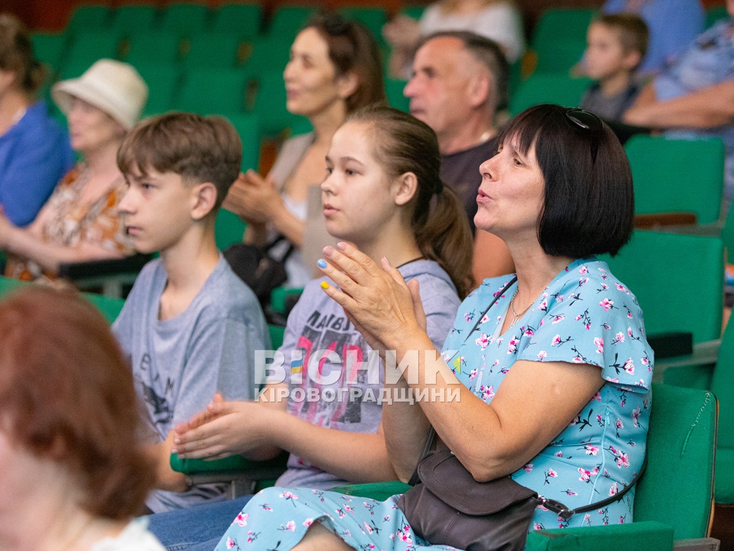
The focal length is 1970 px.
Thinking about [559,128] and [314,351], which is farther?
[314,351]

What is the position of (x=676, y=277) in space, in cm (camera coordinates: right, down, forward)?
(71, 0, 454)

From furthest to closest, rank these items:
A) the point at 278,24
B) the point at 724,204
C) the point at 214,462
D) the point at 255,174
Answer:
the point at 278,24, the point at 724,204, the point at 255,174, the point at 214,462

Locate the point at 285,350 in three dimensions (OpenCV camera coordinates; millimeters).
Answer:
(-162, 149, 3899)

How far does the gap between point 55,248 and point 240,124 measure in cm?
125

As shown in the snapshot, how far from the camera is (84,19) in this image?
1473 cm

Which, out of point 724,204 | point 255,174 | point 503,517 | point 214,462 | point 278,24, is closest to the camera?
point 503,517

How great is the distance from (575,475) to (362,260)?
452 mm

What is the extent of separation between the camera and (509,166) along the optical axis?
312 cm

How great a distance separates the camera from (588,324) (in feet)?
9.31

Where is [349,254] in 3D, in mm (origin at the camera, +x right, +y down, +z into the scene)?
(-26, -32, 2967)

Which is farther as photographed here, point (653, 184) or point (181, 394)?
point (653, 184)

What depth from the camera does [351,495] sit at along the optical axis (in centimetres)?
301

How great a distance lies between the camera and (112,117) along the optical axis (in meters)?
6.13

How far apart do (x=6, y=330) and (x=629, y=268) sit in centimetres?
305

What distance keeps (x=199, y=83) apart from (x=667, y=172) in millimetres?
4513

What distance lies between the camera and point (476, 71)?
18.0 ft

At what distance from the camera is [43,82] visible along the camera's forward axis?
7.26 m

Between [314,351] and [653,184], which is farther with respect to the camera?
[653,184]

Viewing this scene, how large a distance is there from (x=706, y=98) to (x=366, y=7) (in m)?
6.88

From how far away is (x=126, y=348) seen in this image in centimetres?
414

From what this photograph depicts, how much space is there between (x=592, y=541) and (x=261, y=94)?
25.5 ft

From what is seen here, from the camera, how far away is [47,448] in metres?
1.81
